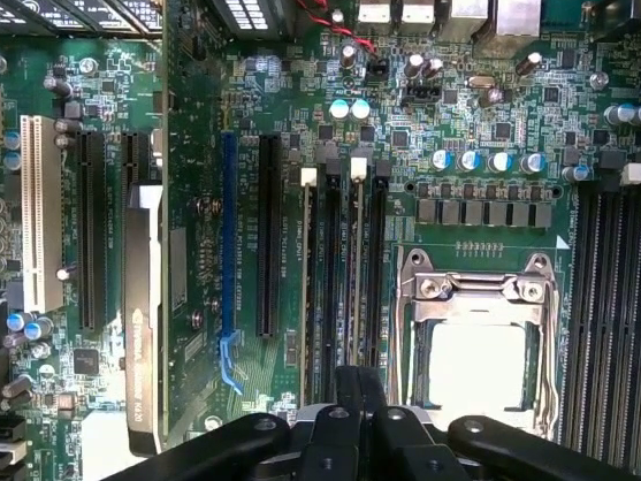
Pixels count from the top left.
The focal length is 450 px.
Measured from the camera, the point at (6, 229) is 208 mm away.
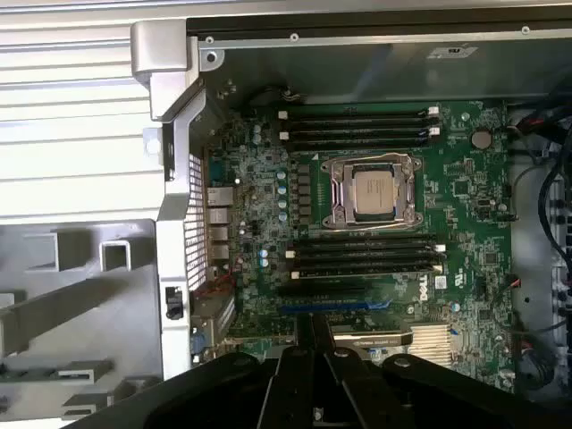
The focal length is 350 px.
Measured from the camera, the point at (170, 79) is 210 mm away.
